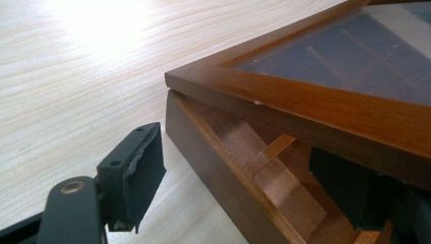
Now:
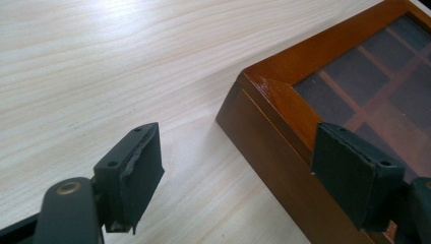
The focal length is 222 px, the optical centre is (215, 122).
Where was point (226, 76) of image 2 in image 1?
hidden
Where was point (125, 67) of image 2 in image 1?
[84, 86]
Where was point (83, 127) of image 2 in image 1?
[37, 150]
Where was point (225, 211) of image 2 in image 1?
[185, 227]
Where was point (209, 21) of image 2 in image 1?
[174, 34]
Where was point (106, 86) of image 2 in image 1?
[63, 107]
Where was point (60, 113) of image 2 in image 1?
[12, 137]
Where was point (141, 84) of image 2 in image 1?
[100, 102]
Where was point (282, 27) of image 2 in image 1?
[249, 35]
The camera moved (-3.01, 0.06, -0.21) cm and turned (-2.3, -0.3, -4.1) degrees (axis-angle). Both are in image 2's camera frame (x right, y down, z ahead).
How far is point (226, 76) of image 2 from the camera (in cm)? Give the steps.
Match in image 1: hidden, so can't triangulate
Depth ≈ 20.8 cm
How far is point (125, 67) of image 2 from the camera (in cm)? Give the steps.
Match in image 1: (84, 86)
Lens distortion: small
Without the rotation = (84, 86) rotated by (2.3, 0.3, 4.1) degrees = (88, 68)
Shift in x = 88 − 125 = -37 px
Pixels from centre = 88 − 215 = -127 px
Depth = (focal length × move right − pixels from centre × move ahead) / shift = (222 × (-3.01) − (-127) × (-0.21)) / (-37) = (-668.22 − 26.67) / (-37) = -694.89 / (-37) = 18.8 cm
